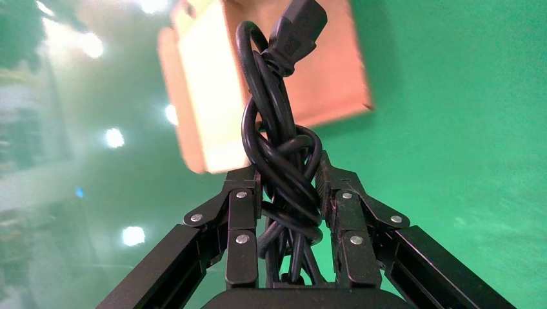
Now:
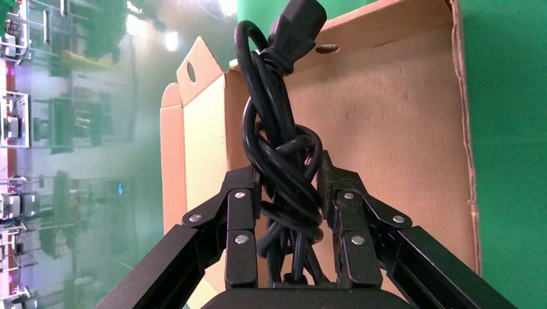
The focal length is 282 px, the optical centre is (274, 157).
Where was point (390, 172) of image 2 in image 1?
[326, 46]
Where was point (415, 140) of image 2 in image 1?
[335, 27]
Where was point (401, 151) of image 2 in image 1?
[329, 34]
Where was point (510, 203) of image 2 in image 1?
[376, 42]
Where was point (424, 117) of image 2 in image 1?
[337, 14]
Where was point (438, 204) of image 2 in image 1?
[349, 54]
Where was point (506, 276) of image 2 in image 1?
[380, 74]
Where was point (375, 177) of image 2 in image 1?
[319, 52]
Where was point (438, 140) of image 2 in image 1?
[345, 23]
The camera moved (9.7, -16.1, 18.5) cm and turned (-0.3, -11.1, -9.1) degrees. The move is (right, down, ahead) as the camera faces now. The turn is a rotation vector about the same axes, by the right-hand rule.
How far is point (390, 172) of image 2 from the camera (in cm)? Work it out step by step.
Same point in image 1: (326, 46)
Lens distortion: small
Without the rotation = (326, 46) rotated by (0.3, 11.1, 9.1) degrees = (404, 52)
Shift in y = 52 - 172 = -120 px
Pixels from centre = 52 - 157 = -105 px
Depth = (focal length * move down - pixels from centre * move ahead) / shift = (282 * (-16.1) - (-105) * 18.5) / (-120) = (-4540.2 - (-1942.5)) / (-120) = -2597.7 / (-120) = 21.6 cm
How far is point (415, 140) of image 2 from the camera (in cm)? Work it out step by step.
Same point in image 1: (335, 27)
Lens distortion: small
Without the rotation = (335, 27) rotated by (0.3, 11.1, 9.1) degrees = (418, 32)
Shift in y = 32 - 140 = -108 px
Pixels from centre = 32 - 157 = -125 px
Depth = (focal length * move down - pixels from centre * move ahead) / shift = (282 * (-16.1) - (-125) * 18.5) / (-108) = (-4540.2 - (-2312.5)) / (-108) = -2227.7 / (-108) = 20.6 cm
